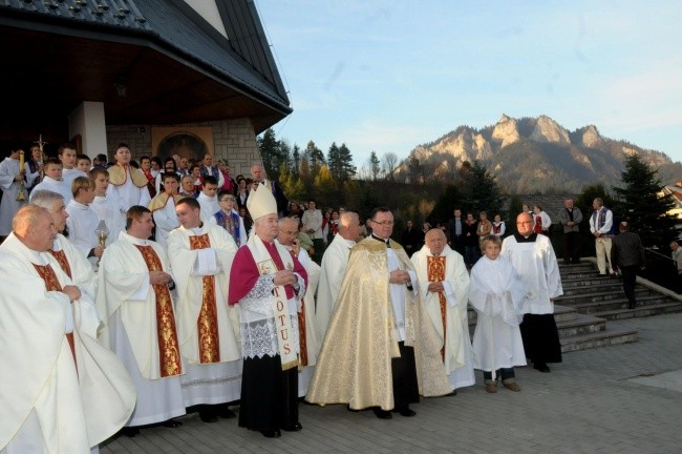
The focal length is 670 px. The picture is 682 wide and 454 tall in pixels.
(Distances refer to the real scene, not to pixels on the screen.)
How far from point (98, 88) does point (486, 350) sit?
33.8 ft

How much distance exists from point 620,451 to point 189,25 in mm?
14786

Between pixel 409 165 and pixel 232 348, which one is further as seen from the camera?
pixel 409 165

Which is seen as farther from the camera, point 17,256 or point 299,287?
point 299,287

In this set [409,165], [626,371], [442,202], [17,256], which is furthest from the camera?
[409,165]

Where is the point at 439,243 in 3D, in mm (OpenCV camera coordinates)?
(1159, 192, 7938)

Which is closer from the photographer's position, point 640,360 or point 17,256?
point 17,256

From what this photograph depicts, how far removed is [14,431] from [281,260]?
2901 millimetres

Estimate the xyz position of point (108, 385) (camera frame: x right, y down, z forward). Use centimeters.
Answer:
(-170, 116, 493)

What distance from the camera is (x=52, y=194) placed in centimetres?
500

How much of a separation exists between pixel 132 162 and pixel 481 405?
7.05 metres

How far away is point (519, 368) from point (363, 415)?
3.43 metres

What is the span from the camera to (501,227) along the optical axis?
19.1m

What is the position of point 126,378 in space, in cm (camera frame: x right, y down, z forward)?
(-161, 113, 503)

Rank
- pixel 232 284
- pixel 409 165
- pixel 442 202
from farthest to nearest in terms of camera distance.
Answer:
pixel 409 165 → pixel 442 202 → pixel 232 284

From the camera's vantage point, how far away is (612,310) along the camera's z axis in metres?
16.0

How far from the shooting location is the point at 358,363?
6.76 m

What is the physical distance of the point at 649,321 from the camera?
599 inches

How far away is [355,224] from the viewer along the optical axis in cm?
761

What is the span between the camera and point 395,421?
661cm

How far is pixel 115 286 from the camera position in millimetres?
6414

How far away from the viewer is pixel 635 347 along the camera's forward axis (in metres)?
11.5

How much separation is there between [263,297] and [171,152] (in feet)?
42.6
